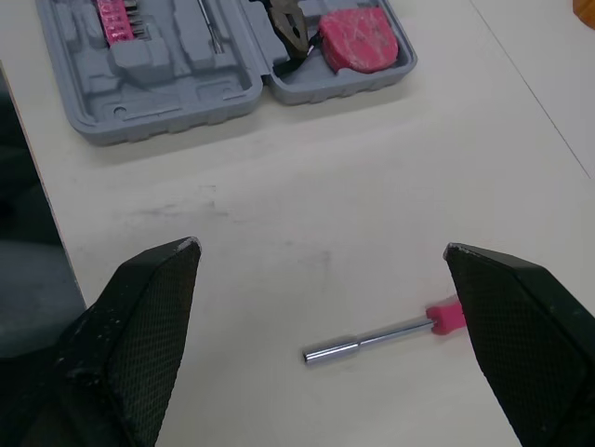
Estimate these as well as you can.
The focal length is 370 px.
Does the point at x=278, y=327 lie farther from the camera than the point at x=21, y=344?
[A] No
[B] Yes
A
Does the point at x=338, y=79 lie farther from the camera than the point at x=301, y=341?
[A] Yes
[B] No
A
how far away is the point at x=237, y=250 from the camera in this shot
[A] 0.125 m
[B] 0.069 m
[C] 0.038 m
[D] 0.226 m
D
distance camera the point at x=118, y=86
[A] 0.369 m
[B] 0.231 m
B
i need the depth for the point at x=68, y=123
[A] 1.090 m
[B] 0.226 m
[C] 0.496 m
B
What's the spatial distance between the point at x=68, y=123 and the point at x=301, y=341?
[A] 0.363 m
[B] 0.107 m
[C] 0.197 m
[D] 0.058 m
C
